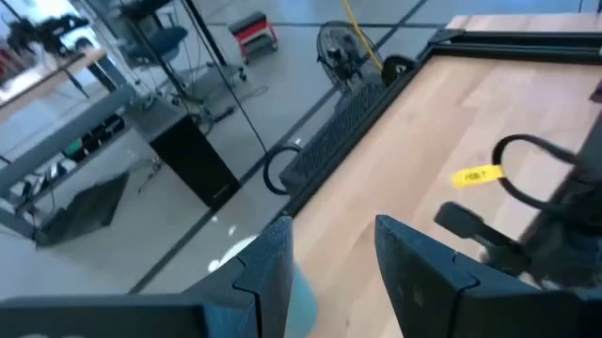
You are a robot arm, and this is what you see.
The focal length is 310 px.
more remote of the spot at pixel column 116, row 180 and the spot at pixel column 113, row 284 ... the spot at pixel column 116, row 180
more remote of the spot at pixel column 103, row 253 and the spot at pixel column 178, row 32 ... the spot at pixel column 178, row 32
more remote of the spot at pixel column 181, row 268 and the spot at pixel column 162, row 211 ... the spot at pixel column 162, row 211
the spot at pixel column 189, row 120 depth ... 1.66 m
the spot at pixel column 113, row 284 ↔ the spot at pixel column 116, row 180 distance ... 1.12 m
